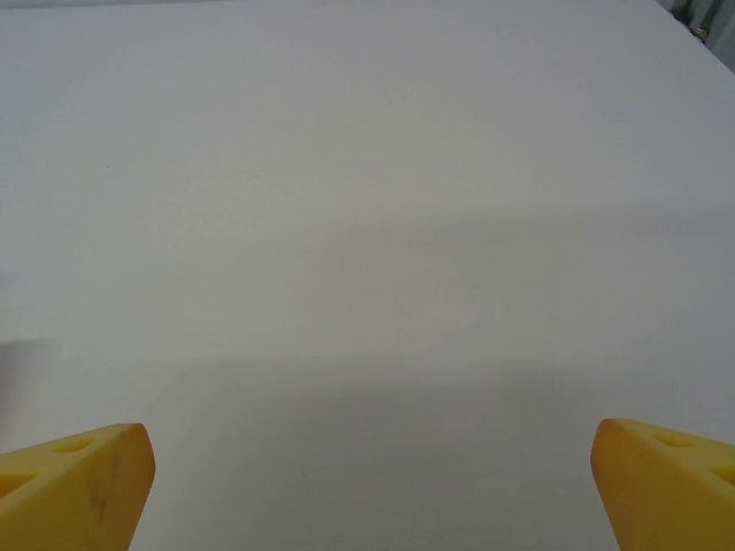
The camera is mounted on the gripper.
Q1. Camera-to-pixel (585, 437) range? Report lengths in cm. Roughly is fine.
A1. Approximately 15 centimetres.

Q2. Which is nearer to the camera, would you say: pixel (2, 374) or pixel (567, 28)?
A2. Looks like pixel (2, 374).

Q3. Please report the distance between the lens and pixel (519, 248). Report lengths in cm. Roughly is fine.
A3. It's roughly 20 centimetres from the lens.

